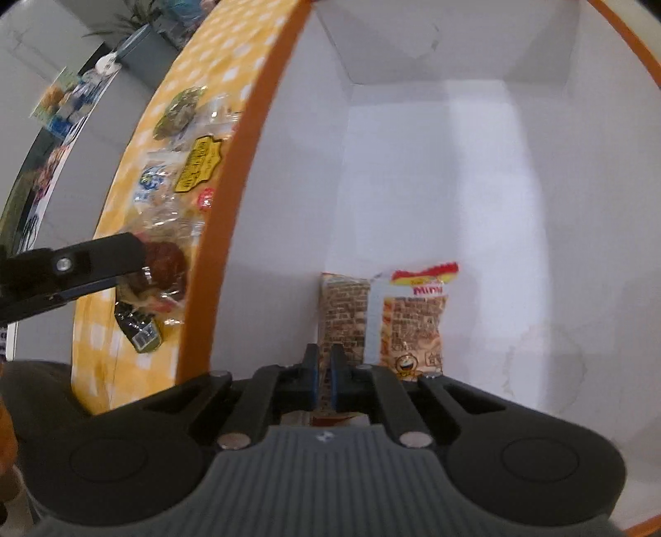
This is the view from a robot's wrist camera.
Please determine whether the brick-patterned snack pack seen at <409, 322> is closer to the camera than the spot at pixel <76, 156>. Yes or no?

yes

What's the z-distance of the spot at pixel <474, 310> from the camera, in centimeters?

16.9

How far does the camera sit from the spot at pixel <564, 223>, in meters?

0.158

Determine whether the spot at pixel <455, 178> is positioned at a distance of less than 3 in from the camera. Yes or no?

no

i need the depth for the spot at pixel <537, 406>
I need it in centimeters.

13.8

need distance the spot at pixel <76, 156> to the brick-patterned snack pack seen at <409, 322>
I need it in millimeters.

1598

